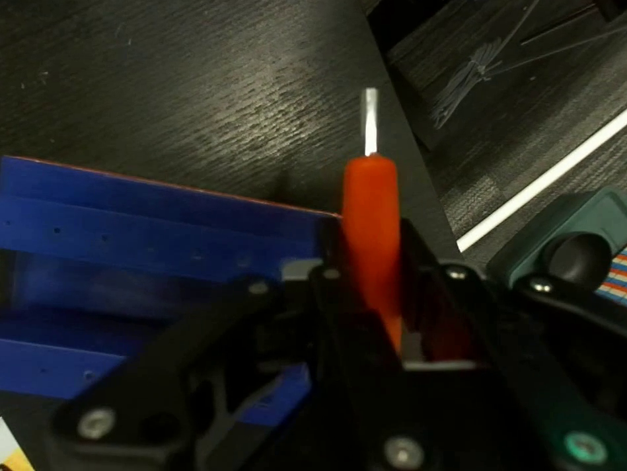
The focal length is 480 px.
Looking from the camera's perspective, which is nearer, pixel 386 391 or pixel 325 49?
pixel 386 391

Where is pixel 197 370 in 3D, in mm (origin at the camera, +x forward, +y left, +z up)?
(96, 23, -27)

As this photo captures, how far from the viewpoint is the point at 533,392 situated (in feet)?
0.266

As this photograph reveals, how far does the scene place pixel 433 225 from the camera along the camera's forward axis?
1.014 feet

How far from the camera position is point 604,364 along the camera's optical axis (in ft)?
0.368

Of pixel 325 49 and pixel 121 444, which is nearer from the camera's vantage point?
pixel 121 444

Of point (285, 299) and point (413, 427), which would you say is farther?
point (285, 299)

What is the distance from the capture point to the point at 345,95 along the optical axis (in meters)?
0.300

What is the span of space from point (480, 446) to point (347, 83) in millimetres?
255

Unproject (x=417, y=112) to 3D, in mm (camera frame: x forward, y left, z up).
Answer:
(1132, -239, 284)

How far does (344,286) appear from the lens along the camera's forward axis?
0.396ft

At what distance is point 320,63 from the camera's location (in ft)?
0.976

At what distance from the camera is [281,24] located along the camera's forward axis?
29.5 centimetres

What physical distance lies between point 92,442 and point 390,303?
0.322ft

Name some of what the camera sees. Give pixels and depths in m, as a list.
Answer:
- orange wrench (370, 201): 0.155 m

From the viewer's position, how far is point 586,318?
11.3 cm

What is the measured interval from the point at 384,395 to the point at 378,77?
0.833 feet

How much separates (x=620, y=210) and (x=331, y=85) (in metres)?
1.206
